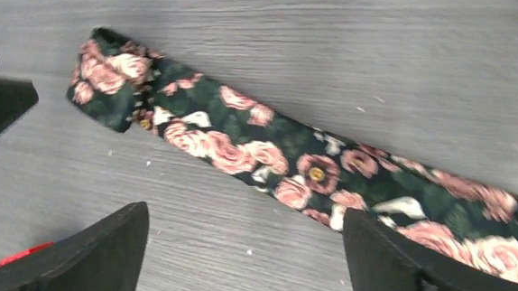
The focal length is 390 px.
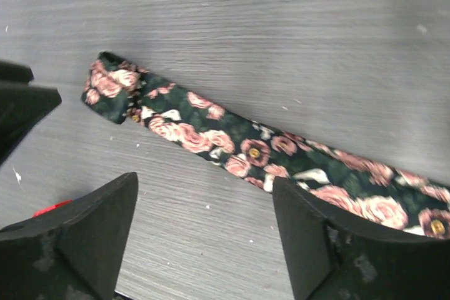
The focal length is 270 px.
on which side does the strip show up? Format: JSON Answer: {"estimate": "right"}
